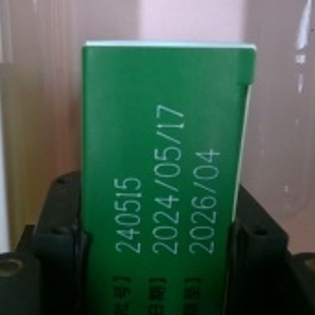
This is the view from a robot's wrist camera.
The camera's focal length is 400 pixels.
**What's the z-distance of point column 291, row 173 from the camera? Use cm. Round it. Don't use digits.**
Twenty-five centimetres

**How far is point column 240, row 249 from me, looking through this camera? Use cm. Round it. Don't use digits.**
Eight centimetres

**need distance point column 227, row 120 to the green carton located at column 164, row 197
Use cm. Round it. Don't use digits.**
Two centimetres

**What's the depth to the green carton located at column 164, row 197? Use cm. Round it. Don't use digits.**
Seven centimetres

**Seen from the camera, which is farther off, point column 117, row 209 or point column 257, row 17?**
Point column 257, row 17

